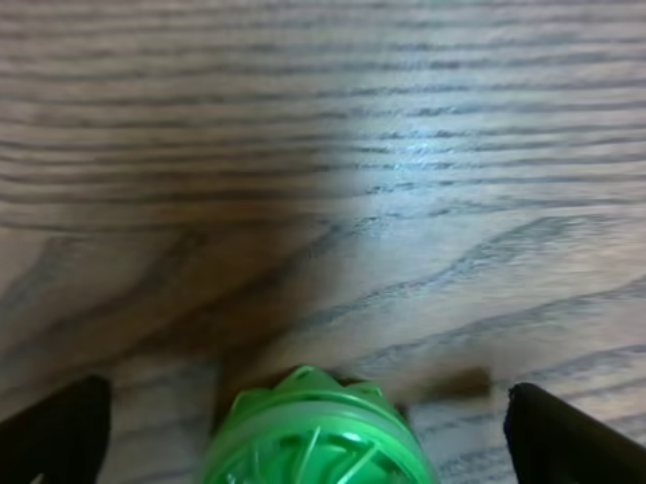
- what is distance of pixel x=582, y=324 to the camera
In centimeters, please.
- The depth is 10.8 centimeters.
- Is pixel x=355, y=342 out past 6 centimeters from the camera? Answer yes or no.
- Yes.
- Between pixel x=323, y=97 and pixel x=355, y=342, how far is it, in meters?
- 0.058 meters
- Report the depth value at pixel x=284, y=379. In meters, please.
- Pixel x=284, y=379 sits about 0.105 meters away.
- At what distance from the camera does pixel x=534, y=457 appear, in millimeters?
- It's roughly 85 millimeters from the lens.
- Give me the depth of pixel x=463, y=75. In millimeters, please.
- Looks like 101 millimeters.
